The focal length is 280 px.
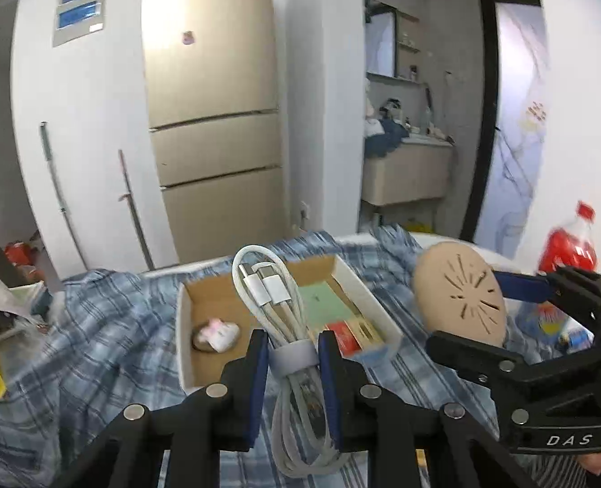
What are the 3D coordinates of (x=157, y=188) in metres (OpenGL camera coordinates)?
(-0.824, 0.336, -1.439)

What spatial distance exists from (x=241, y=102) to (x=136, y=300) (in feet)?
2.920

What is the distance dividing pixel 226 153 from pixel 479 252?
3.149 ft

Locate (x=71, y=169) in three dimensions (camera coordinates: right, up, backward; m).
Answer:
(-1.295, 0.463, -1.134)

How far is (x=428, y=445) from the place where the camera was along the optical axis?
5.9cm

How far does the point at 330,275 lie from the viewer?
44.0 centimetres

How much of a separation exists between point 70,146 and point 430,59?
8.515 feet

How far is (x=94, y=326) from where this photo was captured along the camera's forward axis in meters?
0.300

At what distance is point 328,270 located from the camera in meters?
0.435

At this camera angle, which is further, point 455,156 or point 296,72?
point 455,156

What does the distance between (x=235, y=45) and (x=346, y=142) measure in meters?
0.734

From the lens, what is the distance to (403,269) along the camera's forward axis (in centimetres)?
41.8

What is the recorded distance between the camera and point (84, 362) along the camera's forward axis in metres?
0.245

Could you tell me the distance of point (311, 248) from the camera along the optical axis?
0.516 m

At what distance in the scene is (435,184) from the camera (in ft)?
5.662

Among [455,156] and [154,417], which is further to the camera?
[455,156]

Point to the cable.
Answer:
(288, 323)

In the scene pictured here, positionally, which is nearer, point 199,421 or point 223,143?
point 199,421

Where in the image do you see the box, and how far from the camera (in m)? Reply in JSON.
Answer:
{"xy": [377, 319], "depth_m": 0.331}
